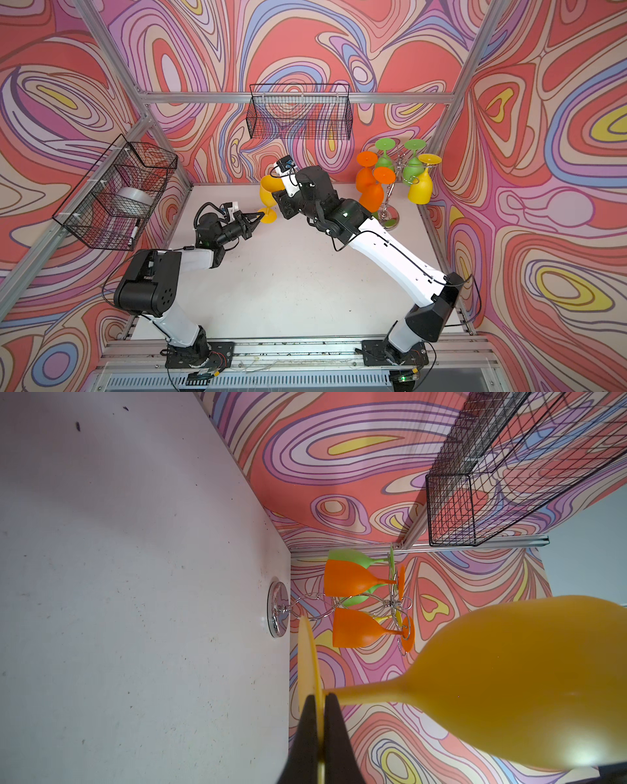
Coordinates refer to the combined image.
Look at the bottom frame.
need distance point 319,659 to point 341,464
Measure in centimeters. Measured point to point, point 319,659 and point 341,464 are 60.7cm apart.
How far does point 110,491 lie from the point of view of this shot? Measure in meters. From where the picture was taken, point 110,491 is about 0.181m away.
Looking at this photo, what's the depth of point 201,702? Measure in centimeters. Measured from the camera, point 201,702 is 28.6cm away.
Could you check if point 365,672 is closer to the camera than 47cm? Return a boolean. false
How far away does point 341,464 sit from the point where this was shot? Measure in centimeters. Point 341,464 has a depth from the camera of 49.0cm.
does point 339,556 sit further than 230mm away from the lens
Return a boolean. true
